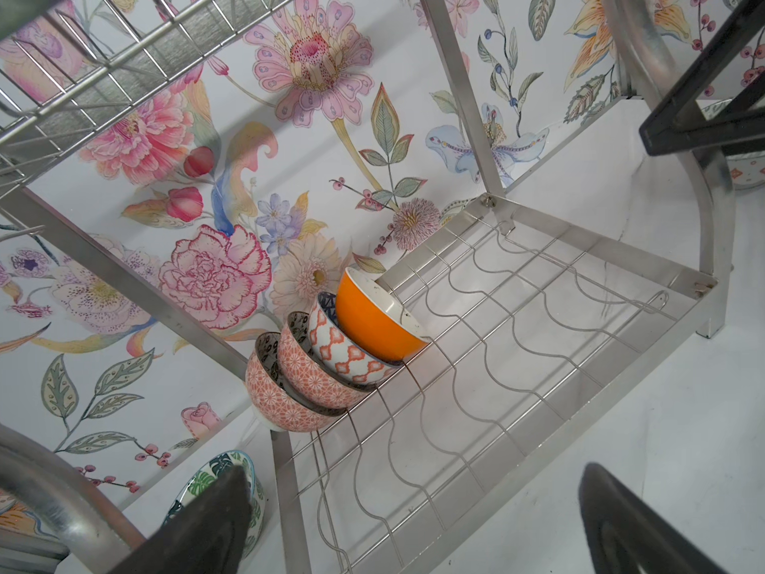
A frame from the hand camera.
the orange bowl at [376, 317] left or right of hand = left
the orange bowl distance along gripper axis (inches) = 8.0
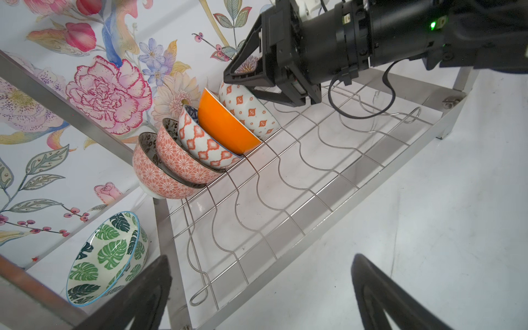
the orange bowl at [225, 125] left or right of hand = left
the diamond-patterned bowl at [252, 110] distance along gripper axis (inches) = 7.2
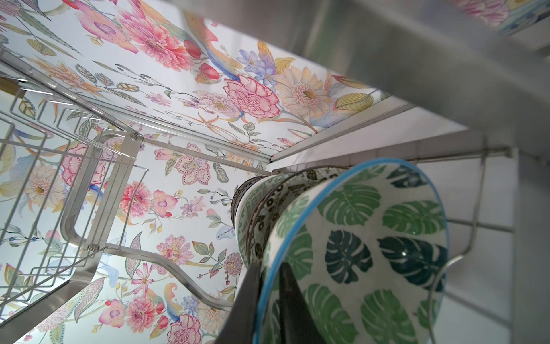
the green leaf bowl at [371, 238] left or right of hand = right
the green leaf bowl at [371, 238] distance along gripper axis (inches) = 1.5
